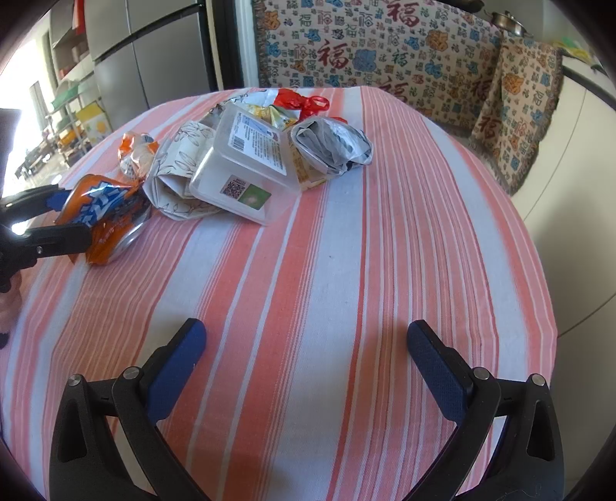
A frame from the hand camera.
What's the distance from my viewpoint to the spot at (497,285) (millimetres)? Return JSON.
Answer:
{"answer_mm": 111}
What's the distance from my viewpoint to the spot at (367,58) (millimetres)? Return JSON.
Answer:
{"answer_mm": 619}
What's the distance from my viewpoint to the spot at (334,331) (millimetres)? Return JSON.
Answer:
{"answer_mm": 106}
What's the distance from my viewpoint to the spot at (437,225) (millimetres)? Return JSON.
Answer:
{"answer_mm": 141}
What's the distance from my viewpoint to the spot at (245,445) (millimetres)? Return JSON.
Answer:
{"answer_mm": 74}
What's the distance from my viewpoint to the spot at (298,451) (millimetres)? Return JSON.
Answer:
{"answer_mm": 73}
